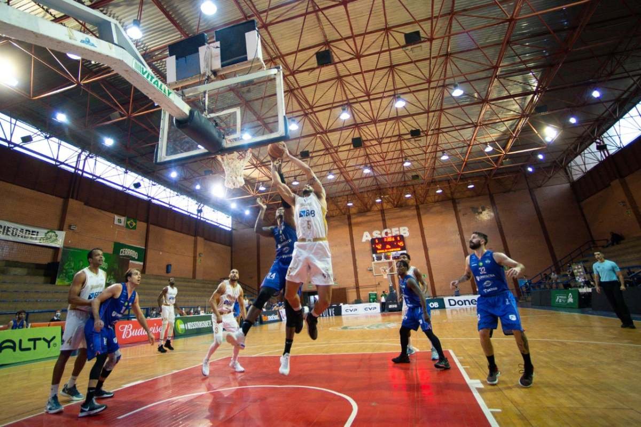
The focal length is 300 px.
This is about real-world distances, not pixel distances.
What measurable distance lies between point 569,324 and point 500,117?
14.8 m

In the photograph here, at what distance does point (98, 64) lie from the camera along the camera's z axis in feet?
43.8

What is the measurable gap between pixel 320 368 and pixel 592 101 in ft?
75.3

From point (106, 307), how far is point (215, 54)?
494 centimetres

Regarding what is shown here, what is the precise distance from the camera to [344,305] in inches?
978

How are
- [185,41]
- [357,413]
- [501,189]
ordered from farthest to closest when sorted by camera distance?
[501,189], [185,41], [357,413]

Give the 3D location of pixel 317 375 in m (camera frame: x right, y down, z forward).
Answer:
(-0.05, 2.62, 4.88)

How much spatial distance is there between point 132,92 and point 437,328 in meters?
16.7

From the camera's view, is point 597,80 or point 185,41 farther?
point 597,80

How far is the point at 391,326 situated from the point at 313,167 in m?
14.5

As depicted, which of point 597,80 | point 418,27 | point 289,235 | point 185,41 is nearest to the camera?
point 289,235

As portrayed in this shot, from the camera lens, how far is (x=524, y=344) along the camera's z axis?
150 inches

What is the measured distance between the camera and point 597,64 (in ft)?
52.9

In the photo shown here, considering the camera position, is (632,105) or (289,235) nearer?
(289,235)

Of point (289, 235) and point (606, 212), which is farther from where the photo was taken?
point (606, 212)

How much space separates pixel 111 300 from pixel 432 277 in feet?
88.6

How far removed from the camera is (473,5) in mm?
12539

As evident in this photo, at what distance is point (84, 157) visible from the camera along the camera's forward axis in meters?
19.5

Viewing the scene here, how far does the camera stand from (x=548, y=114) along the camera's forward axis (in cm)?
1961

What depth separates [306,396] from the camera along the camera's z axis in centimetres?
376

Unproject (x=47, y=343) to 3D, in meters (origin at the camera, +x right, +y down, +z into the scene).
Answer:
(-8.39, 3.99, 9.28)

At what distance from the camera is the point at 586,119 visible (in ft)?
67.5

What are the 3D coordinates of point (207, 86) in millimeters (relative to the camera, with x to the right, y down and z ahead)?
(-2192, -2466, 5852)
